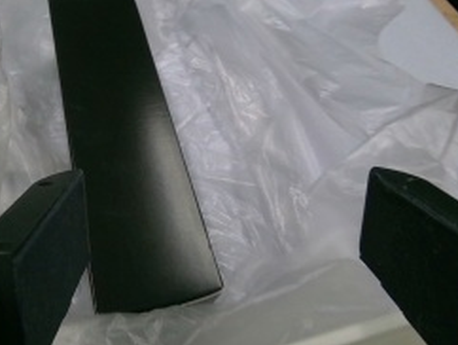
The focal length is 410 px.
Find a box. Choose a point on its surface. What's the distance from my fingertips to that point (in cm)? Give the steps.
Where the fingertips would meet: pixel (223, 188), depth ≈ 11.2 cm
Box: pixel (131, 143), depth ≈ 18.2 cm
Ahead = object depth − fingertip depth = 18.2 − 11.2 = 7.0 cm
Right of the fingertips ≈ -3.5 cm
Down from the fingertips ≈ -1.6 cm
Straight-line distance = √(ahead² + right² + down²) = √(7.0² + (-3.5)² + (-1.6)²) = 8.0 cm
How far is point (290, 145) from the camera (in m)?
0.250
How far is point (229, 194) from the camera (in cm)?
23.6
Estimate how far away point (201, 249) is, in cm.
16.0
